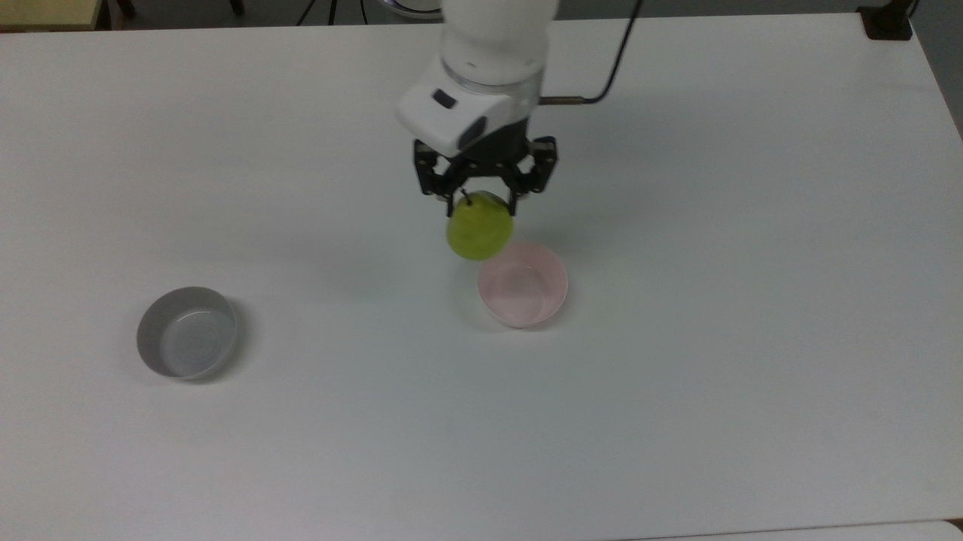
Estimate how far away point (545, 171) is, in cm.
66.3
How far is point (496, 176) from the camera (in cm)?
66.8
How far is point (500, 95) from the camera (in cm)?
52.6
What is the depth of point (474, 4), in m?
0.460
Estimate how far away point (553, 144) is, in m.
0.654
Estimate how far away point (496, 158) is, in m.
0.604
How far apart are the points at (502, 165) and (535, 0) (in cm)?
20.0
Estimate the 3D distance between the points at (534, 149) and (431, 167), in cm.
10.1
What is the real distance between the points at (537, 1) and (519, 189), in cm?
24.6
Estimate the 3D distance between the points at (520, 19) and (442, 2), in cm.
6.2
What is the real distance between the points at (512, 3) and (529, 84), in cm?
8.5
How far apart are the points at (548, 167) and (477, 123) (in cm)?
14.8
